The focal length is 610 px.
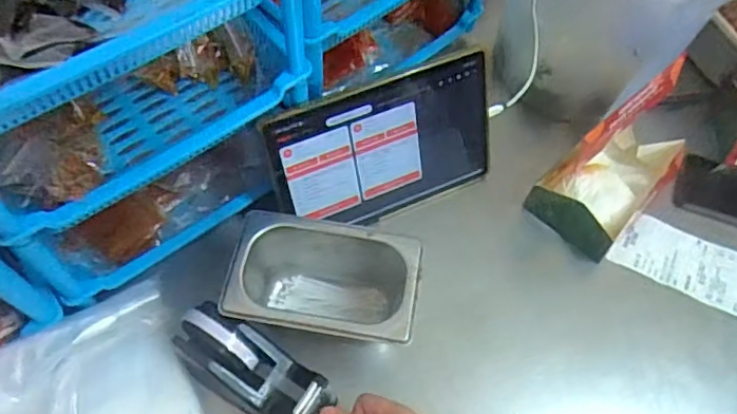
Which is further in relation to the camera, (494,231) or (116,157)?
(494,231)

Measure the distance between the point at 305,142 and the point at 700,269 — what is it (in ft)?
1.52

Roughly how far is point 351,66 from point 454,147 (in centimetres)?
20.5

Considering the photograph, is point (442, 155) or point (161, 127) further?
point (442, 155)

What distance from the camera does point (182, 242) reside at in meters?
0.66

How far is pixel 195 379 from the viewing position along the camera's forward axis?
1.881 feet

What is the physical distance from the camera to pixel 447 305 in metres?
0.68

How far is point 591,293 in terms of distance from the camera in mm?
677

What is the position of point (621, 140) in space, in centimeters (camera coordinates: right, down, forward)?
(30.5, -8.0, 73.2)

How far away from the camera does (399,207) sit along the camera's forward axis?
0.71 metres

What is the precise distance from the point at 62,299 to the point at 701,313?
658 millimetres

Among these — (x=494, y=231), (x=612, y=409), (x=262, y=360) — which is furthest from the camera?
(x=494, y=231)

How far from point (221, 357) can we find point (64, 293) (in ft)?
0.56

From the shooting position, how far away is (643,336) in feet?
2.13

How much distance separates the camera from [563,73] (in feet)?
2.43

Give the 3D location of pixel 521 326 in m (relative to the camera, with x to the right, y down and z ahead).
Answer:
(0.171, 0.134, 0.679)

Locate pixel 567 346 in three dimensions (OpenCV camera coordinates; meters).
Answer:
(0.219, 0.154, 0.668)

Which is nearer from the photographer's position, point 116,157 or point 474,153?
point 116,157

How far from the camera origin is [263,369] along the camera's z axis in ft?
1.85

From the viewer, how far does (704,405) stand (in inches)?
23.79

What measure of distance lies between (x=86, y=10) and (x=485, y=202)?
0.46m

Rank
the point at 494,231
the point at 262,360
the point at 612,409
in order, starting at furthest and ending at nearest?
the point at 494,231 → the point at 612,409 → the point at 262,360

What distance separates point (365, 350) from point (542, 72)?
0.40 metres
